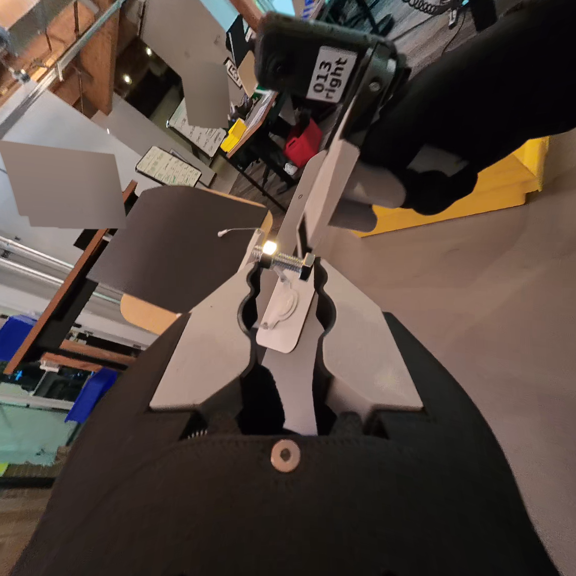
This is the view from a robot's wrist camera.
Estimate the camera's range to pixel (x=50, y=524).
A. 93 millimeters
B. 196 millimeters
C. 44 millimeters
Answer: C.
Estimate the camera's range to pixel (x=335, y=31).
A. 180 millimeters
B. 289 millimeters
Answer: A.
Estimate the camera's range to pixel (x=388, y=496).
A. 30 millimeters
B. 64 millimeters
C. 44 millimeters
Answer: C.
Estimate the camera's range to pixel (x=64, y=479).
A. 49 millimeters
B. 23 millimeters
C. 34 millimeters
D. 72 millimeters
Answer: A.
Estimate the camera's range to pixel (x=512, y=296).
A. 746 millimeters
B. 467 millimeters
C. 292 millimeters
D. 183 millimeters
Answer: C.
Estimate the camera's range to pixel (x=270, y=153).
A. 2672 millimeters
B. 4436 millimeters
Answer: A.
